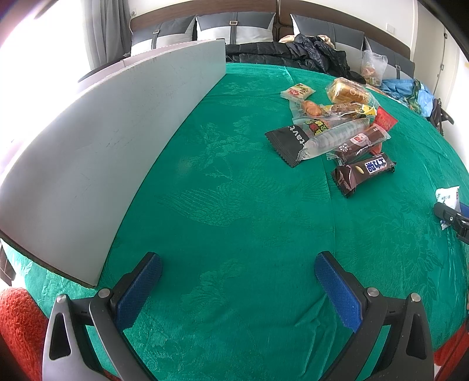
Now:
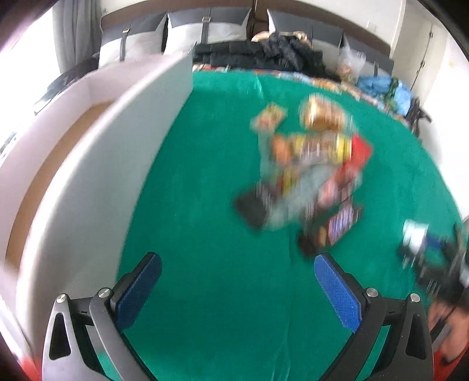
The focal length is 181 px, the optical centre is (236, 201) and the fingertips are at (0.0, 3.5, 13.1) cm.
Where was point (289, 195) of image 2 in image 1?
[322, 135]
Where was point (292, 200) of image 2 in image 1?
[326, 138]
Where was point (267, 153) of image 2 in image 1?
[299, 111]
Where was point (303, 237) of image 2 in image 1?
[339, 173]
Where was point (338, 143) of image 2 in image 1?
[363, 108]
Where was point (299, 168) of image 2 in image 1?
[329, 121]
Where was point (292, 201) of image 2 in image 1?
[326, 138]
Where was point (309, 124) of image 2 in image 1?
[336, 96]
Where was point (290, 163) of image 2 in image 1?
[321, 117]
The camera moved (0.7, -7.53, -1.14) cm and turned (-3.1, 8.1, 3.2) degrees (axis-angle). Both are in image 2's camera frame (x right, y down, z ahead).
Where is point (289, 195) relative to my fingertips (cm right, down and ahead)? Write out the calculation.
Match in image 1: (322, 135)
Lens distortion: too large to triangulate
Depth by eye ~ 18.3 cm
Right of the camera = (x - centre x) * depth / focal length = (289 - 236) * 18.3 / 181 = 5.4 cm
Down from the camera = (y - centre y) * depth / focal length = (195 - 201) * 18.3 / 181 = -0.6 cm
Offset = (right, down, depth) - fingertips = (5.4, -0.6, 18.3) - (0.0, 3.5, 13.1) = (5.4, -4.1, 5.2) cm
Is that point where the fingertips would close? no
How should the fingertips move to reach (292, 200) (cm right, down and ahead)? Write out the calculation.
Match in image 1: (326, 138)
Lens distortion: too large to triangulate
Depth by eye ~ 18.0 cm
Right of the camera = (x - centre x) * depth / focal length = (292 - 236) * 18.0 / 181 = 5.6 cm
Down from the camera = (y - centre y) * depth / focal length = (200 - 201) * 18.0 / 181 = -0.1 cm
Offset = (right, down, depth) - fingertips = (5.6, -0.1, 18.0) - (0.0, 3.5, 13.1) = (5.6, -3.6, 4.9) cm
Is that point where the fingertips would close? no
